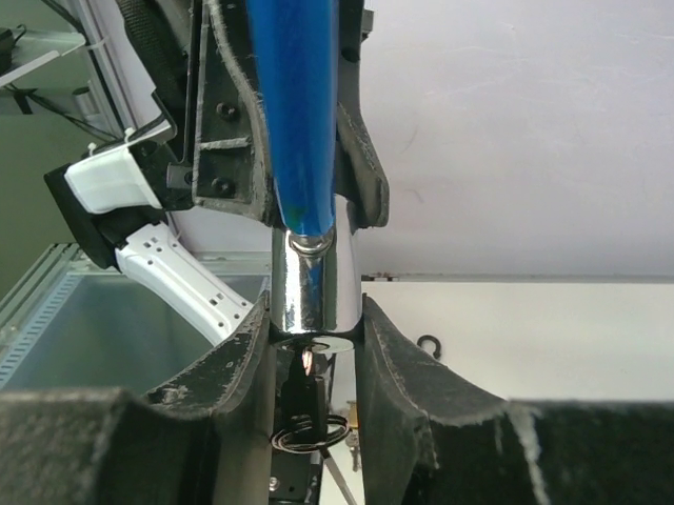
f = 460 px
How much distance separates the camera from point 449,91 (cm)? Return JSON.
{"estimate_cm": 59.2}
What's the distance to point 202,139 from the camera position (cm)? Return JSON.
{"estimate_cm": 17.2}
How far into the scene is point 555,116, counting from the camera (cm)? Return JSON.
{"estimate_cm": 60.0}
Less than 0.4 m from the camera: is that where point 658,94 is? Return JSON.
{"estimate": false}
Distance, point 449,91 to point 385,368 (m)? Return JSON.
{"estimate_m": 0.572}
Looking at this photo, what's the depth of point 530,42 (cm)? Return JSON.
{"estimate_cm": 54.6}
